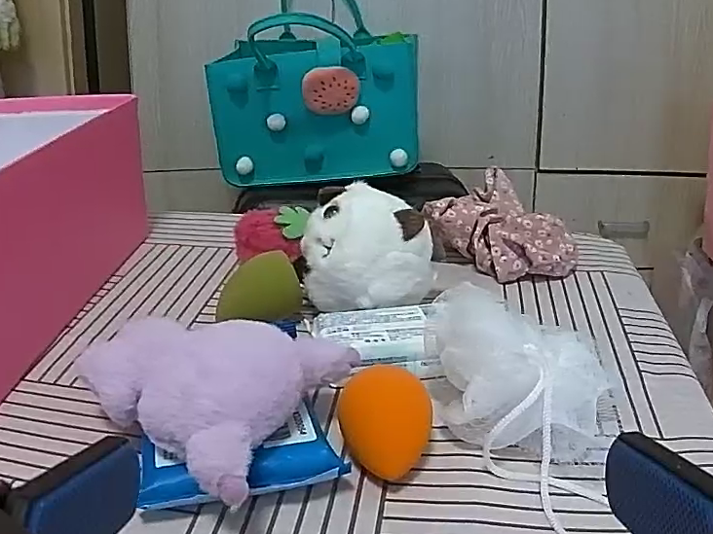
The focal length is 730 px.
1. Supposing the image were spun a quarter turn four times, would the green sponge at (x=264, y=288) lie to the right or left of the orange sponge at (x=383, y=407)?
left
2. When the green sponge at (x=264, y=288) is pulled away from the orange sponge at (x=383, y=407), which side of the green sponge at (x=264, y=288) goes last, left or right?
right
